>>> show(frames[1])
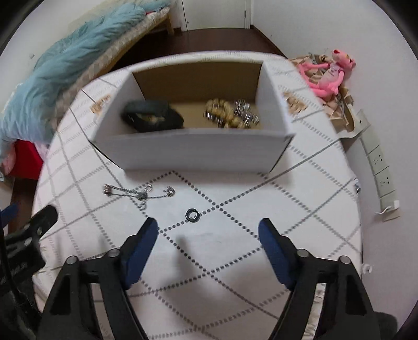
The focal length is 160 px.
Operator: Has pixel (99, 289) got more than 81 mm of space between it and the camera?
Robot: Yes
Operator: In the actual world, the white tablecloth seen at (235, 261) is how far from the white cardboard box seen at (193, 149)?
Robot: 110 mm
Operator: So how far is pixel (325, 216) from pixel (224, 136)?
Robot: 145 mm
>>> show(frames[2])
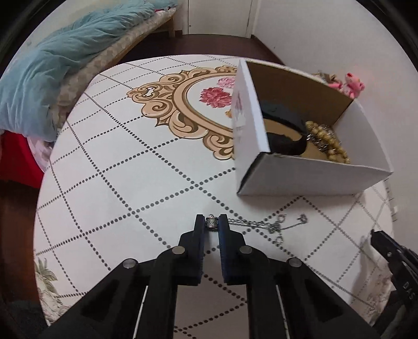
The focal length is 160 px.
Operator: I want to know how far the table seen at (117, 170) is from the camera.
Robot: 147 mm
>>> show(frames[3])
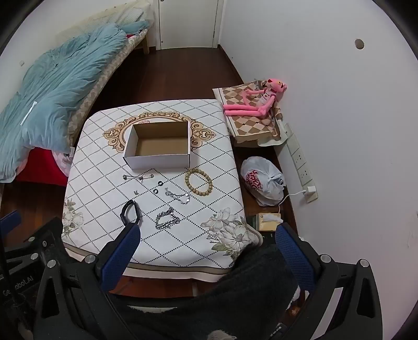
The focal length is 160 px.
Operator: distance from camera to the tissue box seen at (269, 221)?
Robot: 760 mm
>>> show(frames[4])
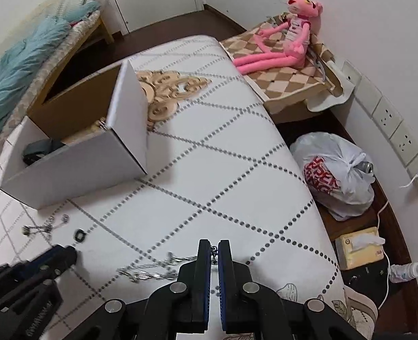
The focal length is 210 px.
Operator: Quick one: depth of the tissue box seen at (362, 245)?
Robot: 405 mm
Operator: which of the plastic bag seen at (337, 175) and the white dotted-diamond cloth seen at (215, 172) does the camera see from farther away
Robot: The plastic bag
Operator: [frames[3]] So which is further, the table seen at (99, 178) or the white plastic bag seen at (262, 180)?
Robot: The white plastic bag
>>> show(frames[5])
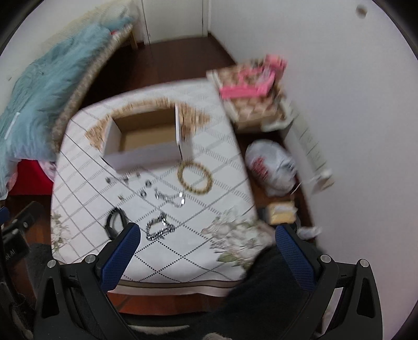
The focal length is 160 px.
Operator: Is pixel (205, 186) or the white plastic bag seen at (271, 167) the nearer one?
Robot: Pixel (205, 186)
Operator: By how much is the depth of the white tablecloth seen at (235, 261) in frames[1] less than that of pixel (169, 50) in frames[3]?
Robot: 1629 mm
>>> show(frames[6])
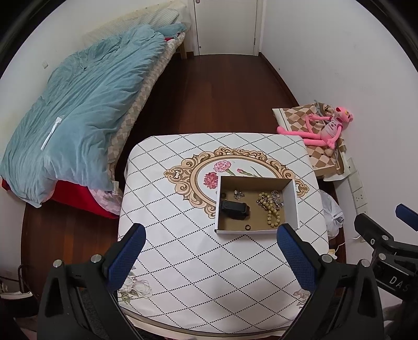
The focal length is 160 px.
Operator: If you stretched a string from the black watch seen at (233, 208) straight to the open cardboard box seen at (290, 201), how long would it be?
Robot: 140 mm
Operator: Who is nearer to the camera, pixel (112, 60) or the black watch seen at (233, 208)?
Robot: The black watch seen at (233, 208)
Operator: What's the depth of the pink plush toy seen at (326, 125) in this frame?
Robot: 678 mm
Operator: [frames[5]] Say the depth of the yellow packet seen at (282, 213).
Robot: 669 mm
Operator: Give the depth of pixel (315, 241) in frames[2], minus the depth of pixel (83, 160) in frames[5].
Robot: -244 mm
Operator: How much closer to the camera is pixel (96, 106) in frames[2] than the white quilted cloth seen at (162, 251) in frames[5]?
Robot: 104 mm
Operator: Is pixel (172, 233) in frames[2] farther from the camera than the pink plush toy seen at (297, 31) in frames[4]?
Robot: No
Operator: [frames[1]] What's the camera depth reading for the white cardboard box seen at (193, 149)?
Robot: 134 mm
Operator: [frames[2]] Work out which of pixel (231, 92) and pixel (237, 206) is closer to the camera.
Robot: Pixel (237, 206)
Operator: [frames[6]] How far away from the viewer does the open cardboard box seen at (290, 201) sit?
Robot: 344 mm
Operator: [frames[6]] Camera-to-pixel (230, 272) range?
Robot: 320 mm
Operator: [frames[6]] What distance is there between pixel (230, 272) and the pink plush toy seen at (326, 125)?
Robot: 857 mm
